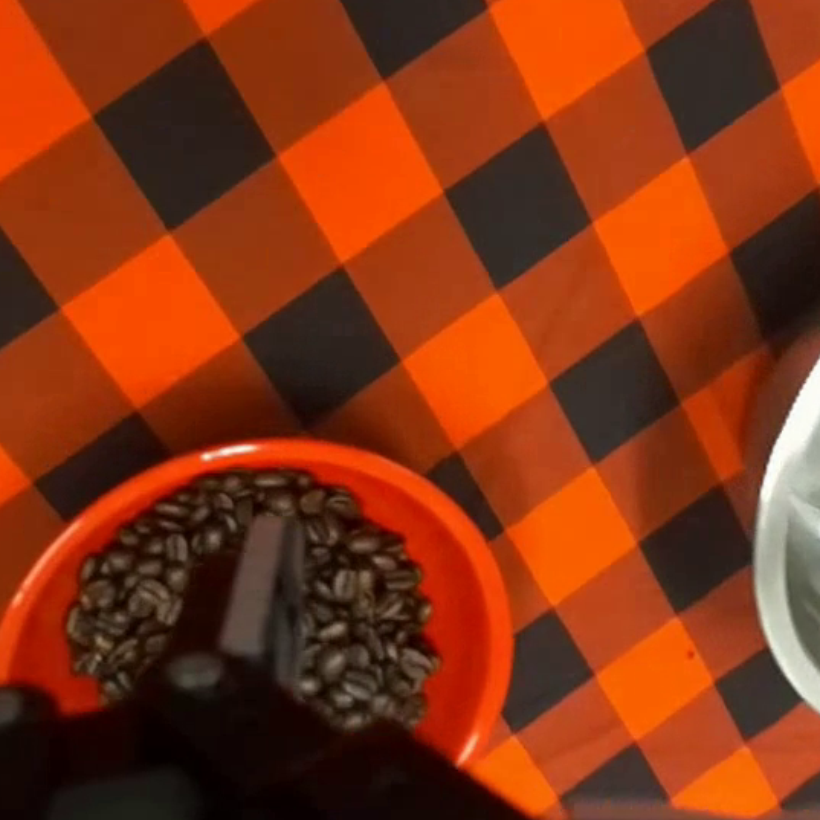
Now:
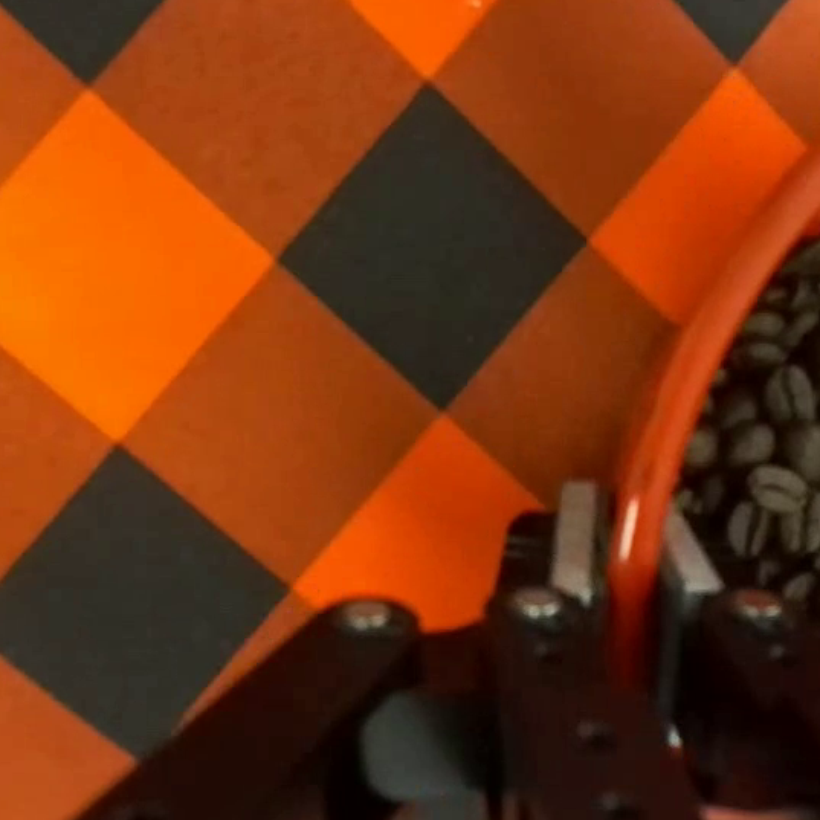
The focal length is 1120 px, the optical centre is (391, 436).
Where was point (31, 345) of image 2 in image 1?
out of view
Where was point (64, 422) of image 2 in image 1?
out of view
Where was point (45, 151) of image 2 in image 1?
out of view
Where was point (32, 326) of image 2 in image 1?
out of view
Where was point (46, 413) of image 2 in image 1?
out of view
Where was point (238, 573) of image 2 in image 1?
out of view
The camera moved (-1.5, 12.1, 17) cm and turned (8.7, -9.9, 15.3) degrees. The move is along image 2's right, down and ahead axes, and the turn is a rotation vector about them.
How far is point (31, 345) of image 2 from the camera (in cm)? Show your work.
In image 1: out of view, so can't triangulate
Depth by eye ≈ 18.2 cm
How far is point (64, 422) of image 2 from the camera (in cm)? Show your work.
In image 1: out of view, so can't triangulate
Depth by eye ≈ 18.4 cm
